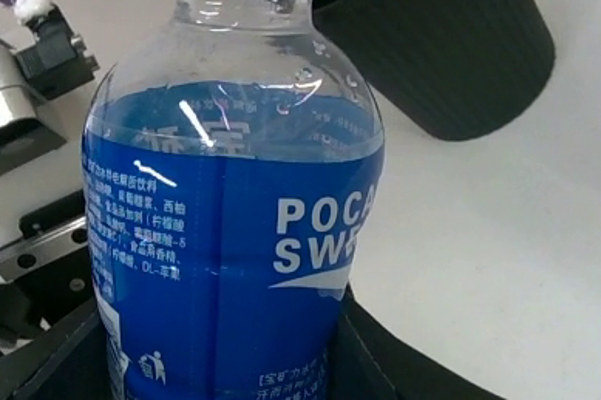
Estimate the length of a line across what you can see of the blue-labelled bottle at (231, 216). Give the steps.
Real span: about 5.0 cm
Opposite edges: (87, 216), (366, 216)
Span in pixels = 366 - 87 = 279 px
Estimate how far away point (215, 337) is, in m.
0.104
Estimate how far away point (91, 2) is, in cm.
80.8
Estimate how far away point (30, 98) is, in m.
0.168
